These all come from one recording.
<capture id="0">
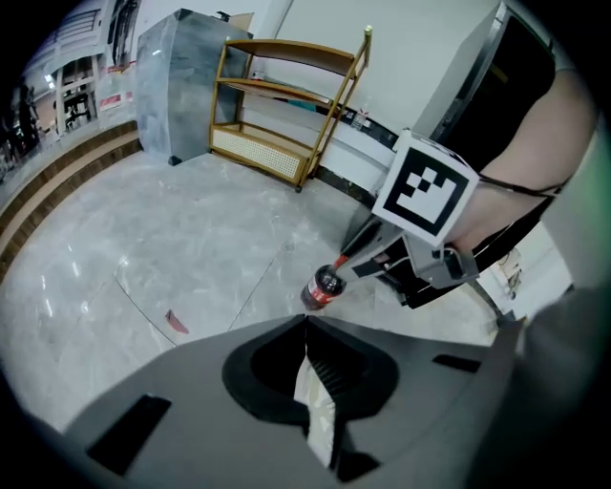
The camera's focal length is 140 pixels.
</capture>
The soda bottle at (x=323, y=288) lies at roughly 24.6 centimetres from the camera.
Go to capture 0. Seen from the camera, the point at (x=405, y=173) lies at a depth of 8.9 centimetres.
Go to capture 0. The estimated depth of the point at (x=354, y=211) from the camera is 89.0 centimetres.
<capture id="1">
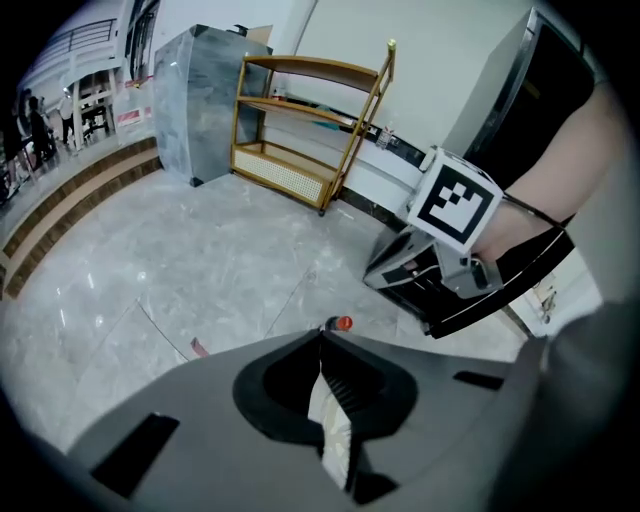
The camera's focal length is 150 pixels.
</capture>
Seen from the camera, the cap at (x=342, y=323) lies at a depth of 31.7 centimetres.
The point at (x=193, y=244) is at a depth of 48.4 centimetres.
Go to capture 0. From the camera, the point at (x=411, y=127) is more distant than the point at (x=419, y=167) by 60.1 centimetres.
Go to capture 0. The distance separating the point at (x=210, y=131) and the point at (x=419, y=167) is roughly 109.8 centimetres.
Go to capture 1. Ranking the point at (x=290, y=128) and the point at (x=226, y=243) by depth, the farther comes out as the point at (x=290, y=128).
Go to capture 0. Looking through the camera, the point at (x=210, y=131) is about 66.1 centimetres away.
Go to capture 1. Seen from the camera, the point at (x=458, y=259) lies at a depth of 12.0 centimetres.
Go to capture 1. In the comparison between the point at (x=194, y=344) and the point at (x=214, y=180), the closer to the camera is the point at (x=194, y=344).
